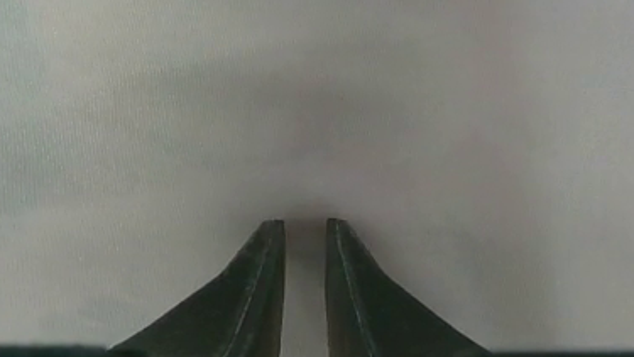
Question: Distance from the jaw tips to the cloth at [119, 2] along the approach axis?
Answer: 39 millimeters or so.

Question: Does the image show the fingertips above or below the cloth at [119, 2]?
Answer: The fingertips appear below the cloth at [119, 2] in the image.

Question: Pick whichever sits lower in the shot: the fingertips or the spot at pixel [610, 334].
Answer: The spot at pixel [610, 334] is lower in the shot.

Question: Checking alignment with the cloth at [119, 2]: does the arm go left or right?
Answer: I'm going with left.

